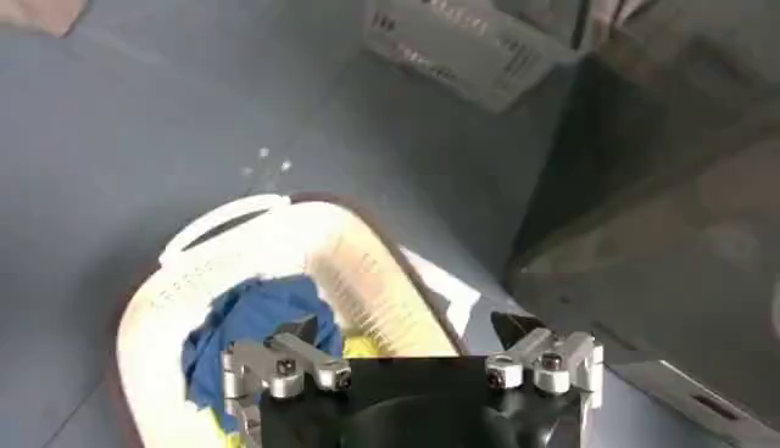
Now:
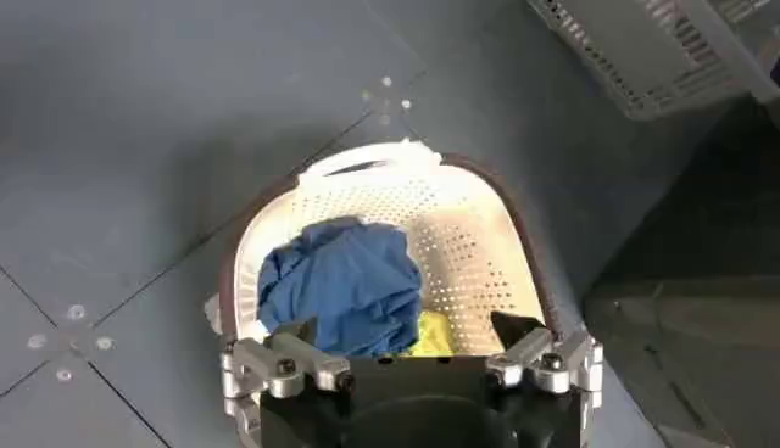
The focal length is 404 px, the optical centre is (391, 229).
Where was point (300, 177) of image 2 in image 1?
[160, 259]
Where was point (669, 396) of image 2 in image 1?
[602, 336]
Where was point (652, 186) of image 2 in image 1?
[533, 161]
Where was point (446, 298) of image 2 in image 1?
[368, 322]
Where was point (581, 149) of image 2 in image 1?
[459, 150]
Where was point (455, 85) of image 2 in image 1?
[327, 135]
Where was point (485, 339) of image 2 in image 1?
[405, 343]
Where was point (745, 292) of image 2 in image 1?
[598, 221]
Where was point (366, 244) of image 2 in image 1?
[267, 297]
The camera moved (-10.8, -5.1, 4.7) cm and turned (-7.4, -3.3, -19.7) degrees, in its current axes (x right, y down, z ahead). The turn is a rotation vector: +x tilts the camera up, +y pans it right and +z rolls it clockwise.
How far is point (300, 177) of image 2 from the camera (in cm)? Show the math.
In image 1: (160, 259)
Lens distortion: small
Without the rotation = (160, 259) rotated by (7.4, 3.3, 19.7) degrees = (199, 133)
Disparity in x = 199 − 300 = -101 px
Pixels from centre = 199 − 391 = -192 px
Depth = (focal length × move right − pixels from centre × move ahead) ÷ disparity = (404 × (-10.8) − (-192) × 4.7) ÷ (-101) = (-4363.2 − (-902.4)) ÷ (-101) = -3460.8 ÷ (-101) = 34.3 cm
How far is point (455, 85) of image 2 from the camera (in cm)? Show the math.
In image 1: (327, 135)
Lens distortion: small
Without the rotation = (327, 135) rotated by (7.4, 3.3, 19.7) degrees = (394, 67)
Disparity in x = 394 − 455 = -61 px
Pixels from centre = 394 − 391 = 3 px
Depth = (focal length × move right − pixels from centre × move ahead) ÷ disparity = (404 × (-10.8) − 3 × 4.7) ÷ (-61) = (-4363.2 − 14.1) ÷ (-61) = -4377.3 ÷ (-61) = 71.8 cm
